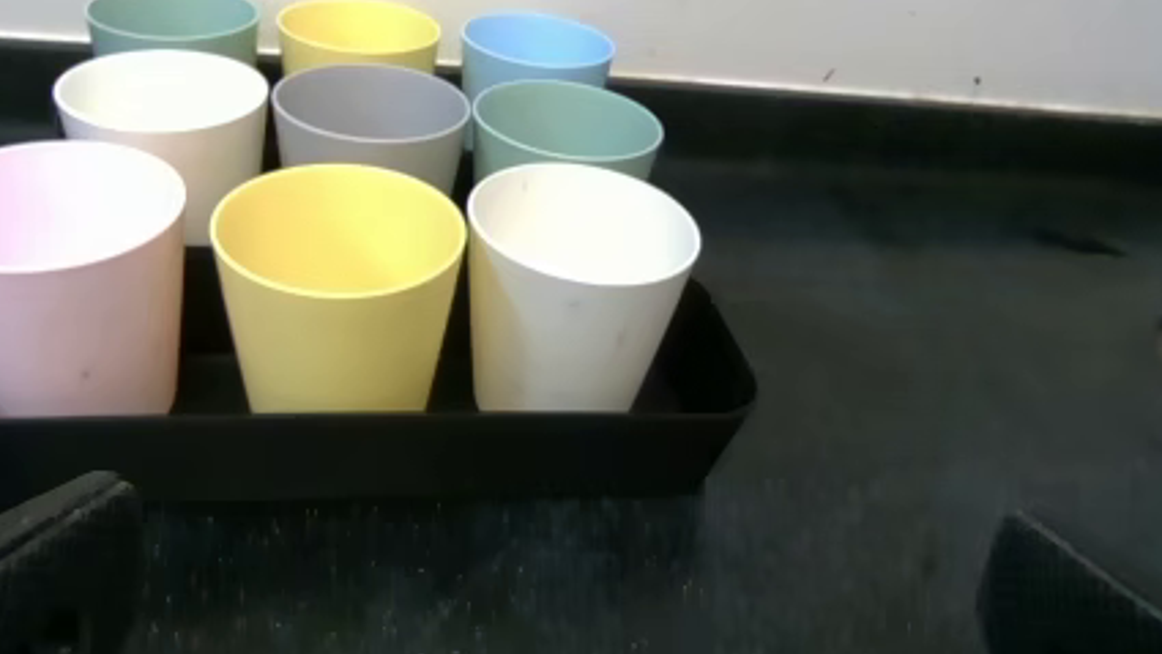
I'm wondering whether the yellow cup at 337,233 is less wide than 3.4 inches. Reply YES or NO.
YES.
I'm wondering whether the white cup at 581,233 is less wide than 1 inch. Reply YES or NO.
NO.
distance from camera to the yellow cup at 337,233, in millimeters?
298
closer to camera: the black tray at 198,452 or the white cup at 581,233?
black tray
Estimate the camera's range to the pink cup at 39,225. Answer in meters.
0.275
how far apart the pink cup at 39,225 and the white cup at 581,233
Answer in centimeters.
17.5
